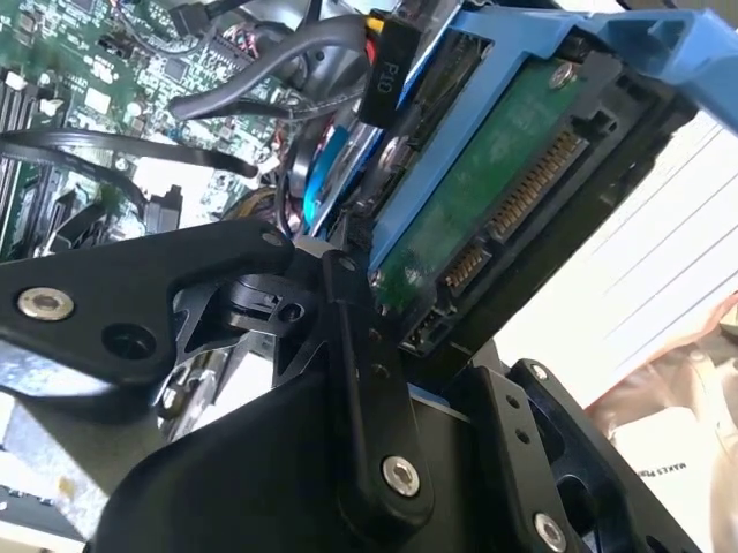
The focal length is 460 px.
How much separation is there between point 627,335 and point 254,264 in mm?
423

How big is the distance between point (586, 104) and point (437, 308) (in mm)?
50

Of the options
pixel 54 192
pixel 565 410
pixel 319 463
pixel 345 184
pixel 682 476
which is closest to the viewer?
pixel 319 463

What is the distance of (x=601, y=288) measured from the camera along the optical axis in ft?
1.284

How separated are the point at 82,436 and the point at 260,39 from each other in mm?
264

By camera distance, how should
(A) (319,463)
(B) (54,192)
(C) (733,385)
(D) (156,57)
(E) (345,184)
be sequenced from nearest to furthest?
(A) (319,463), (E) (345,184), (D) (156,57), (B) (54,192), (C) (733,385)

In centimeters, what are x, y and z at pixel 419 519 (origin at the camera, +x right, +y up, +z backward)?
(0.7, -3.2, -6.0)

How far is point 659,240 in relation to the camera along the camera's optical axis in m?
0.366

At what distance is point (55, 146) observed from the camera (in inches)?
6.81

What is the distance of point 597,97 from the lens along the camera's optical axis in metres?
0.080

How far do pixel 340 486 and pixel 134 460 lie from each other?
0.093 feet

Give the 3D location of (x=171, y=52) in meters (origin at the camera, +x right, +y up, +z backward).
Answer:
(-0.119, 0.136, -0.275)

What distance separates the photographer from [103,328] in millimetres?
65

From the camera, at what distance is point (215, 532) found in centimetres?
5.3

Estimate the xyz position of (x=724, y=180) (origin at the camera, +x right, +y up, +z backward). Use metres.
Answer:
(0.268, 0.071, -0.338)

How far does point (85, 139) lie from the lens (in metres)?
0.182

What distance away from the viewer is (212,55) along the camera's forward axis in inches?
10.91

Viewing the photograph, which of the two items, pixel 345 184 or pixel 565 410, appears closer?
pixel 565 410

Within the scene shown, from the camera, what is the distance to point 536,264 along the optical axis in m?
0.094

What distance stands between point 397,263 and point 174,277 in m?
0.062

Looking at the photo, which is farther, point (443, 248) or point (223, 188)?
point (223, 188)

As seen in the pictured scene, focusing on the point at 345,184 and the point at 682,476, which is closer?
the point at 345,184

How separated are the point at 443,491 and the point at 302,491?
25 millimetres
